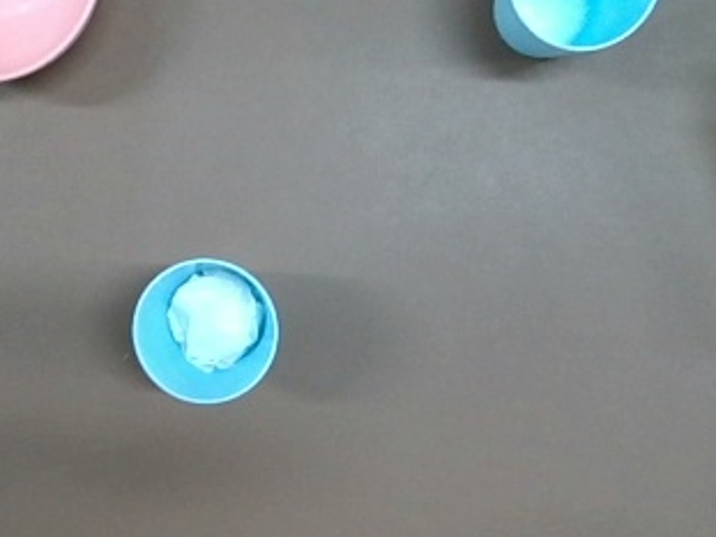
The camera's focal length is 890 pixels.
Q: how far away is the spot at [604, 236] from the camera in this shot
Tell me briefly.
A: Estimated at 0.555 meters.
Q: How far off is the spot at [153, 28] from the spot at [125, 367]? Tell me briefly.
A: Estimated: 0.202 meters.
Q: Are the camera and the spot at [153, 28] separated by more than 0.22 meters? Write 1 for yes and 0 for no.
A: 1
Q: What's the depth to the spot at [585, 399]? Tell me briefly.
A: Roughly 0.561 meters from the viewpoint.
Q: Could you work out the distance between the spot at [125, 42] and the spot at [585, 399]? Tell me briefly.
A: roughly 0.352 meters
